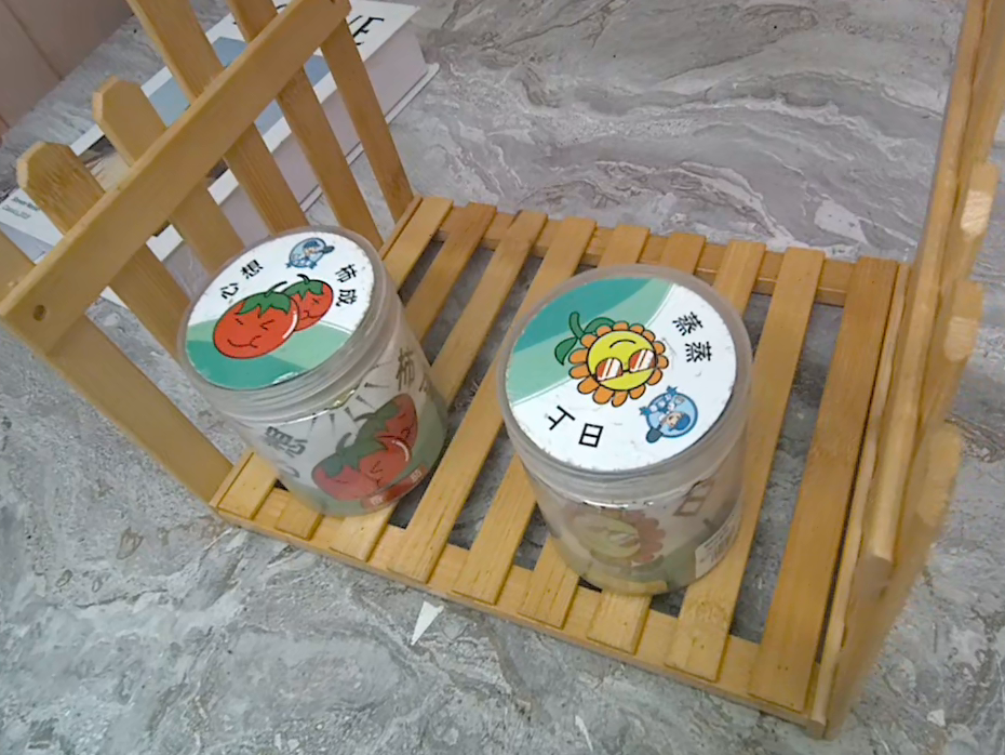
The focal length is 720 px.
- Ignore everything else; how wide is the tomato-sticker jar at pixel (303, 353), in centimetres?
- 7.2cm
